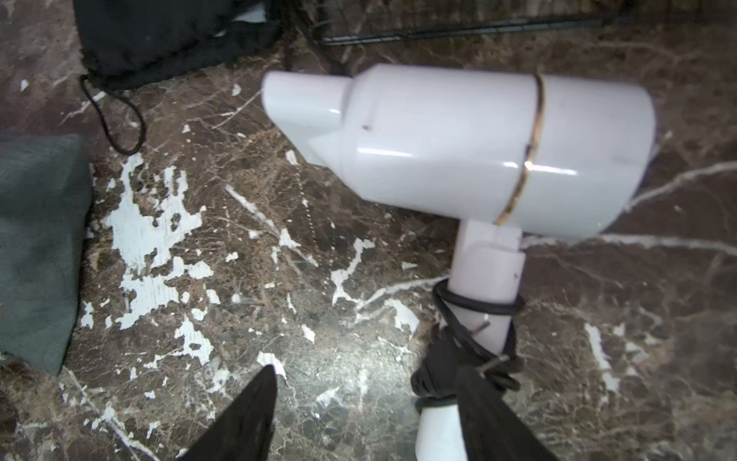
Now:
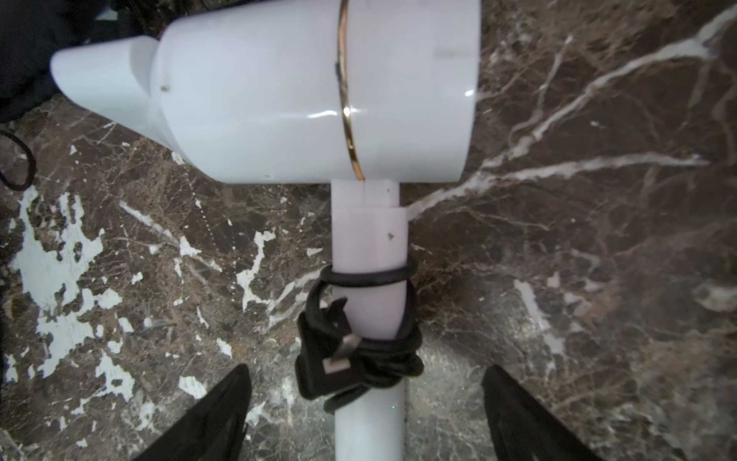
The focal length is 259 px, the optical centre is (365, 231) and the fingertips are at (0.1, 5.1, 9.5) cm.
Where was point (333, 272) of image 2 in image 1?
[453, 294]
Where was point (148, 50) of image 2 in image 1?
[348, 87]
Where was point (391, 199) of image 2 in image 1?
[517, 245]
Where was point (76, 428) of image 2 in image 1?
[146, 380]
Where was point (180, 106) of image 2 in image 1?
[376, 143]
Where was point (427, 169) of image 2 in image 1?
[559, 230]
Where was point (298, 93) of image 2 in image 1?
[483, 151]
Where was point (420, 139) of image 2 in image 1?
[572, 211]
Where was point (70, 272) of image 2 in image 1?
[164, 239]
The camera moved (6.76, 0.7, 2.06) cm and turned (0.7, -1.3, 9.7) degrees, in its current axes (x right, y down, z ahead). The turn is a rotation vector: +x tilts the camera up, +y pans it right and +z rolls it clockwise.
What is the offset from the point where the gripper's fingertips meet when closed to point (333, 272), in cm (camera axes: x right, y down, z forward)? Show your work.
Match in image 1: (453, 294)
Lens distortion: small
Corrected for the turn = (453, 294) rotated by (-0.7, 1.3, -9.7) degrees = (470, 281)
Parallax in x = 470 - 333 = 137 px
Pixels from centre = 470 - 365 = 105 px
Depth = (focal length · move right - pixels from centre · move ahead) / parallax = (259 · 6.76 - 105 · 2.06) / 137 = (1750.84 - 216.3) / 137 = 1534.54 / 137 = 11.2 cm
Right of the camera = (x - centre x) · depth / focal length = (333 - 365) · 11.2 / 259 = -1.4 cm
Down from the camera = (y - centre y) · depth / focal length = (272 - 231) · 11.2 / 259 = 1.8 cm
Offset = (right, down, depth) - fingertips = (-1.4, 1.8, 11.2) - (0.1, 5.1, 9.5) = (-1.5, -3.3, 1.7) cm
Would the fingertips close on that exact spot? no
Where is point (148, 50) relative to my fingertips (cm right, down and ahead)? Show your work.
Match in image 1: (348, 87)
Lens distortion: small
Corrected for the turn = (348, 87) rotated by (-0.7, 1.3, -9.7) degrees = (330, 96)
Parallax in x = 330 - 148 = 182 px
Pixels from centre = 330 - 365 = -35 px
Depth = (focal length · move right - pixels from centre · move ahead) / parallax = (259 · 6.76 - (-35) · 2.06) / 182 = (1750.84 - (-72.1)) / 182 = 1822.94 / 182 = 10.0 cm
Right of the camera ≈ -8.4 cm
Down from the camera ≈ -6.5 cm
Offset = (right, down, depth) - fingertips = (-8.4, -6.5, 10.0) - (0.1, 5.1, 9.5) = (-8.5, -11.6, 0.5) cm
Would the fingertips close on that exact spot? no
